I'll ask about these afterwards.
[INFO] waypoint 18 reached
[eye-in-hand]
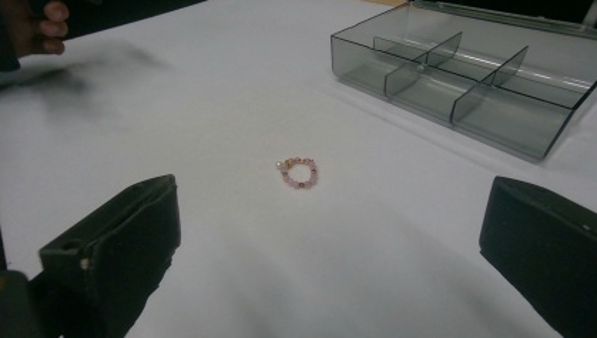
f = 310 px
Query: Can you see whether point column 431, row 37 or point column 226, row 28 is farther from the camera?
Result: Point column 226, row 28
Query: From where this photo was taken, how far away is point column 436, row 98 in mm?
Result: 227 millimetres
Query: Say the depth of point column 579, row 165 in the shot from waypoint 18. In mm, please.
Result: 200 millimetres
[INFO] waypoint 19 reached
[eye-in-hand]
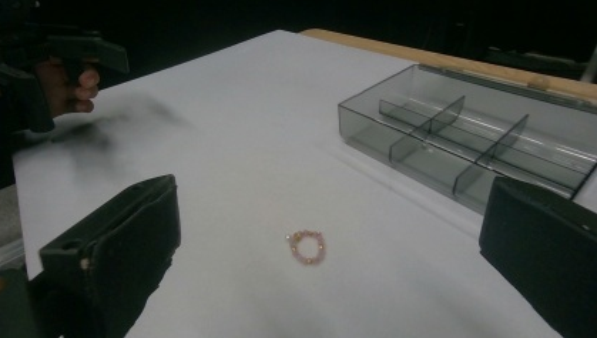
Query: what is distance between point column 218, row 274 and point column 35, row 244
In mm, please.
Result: 165 millimetres
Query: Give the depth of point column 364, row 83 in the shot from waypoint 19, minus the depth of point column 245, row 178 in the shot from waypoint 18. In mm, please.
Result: 207 millimetres
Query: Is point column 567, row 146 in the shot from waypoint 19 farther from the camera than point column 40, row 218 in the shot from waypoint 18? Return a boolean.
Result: True
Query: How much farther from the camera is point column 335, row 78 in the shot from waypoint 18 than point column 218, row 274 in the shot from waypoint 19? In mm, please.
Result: 96 millimetres
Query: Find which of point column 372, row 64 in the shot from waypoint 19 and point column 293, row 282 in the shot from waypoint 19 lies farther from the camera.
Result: Point column 372, row 64 in the shot from waypoint 19
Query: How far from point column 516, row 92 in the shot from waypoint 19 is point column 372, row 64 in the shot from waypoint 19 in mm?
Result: 220 millimetres
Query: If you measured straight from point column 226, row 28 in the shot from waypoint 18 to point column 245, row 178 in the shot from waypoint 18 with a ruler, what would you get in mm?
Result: 320 millimetres
